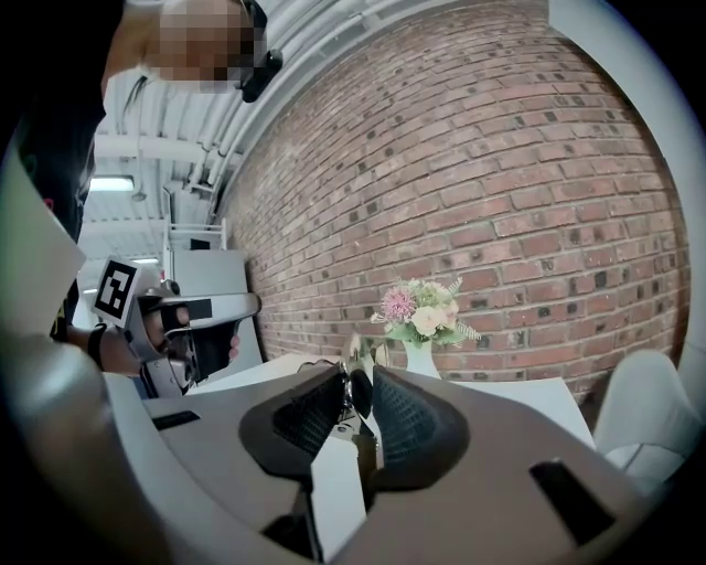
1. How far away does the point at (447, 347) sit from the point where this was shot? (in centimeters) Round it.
46cm
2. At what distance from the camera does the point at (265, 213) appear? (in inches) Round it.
41in
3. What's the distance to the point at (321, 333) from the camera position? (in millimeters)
790mm
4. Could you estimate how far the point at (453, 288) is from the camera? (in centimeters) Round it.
28cm
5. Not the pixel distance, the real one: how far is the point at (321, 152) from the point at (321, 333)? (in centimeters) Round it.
90cm
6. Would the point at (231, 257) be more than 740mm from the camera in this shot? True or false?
true
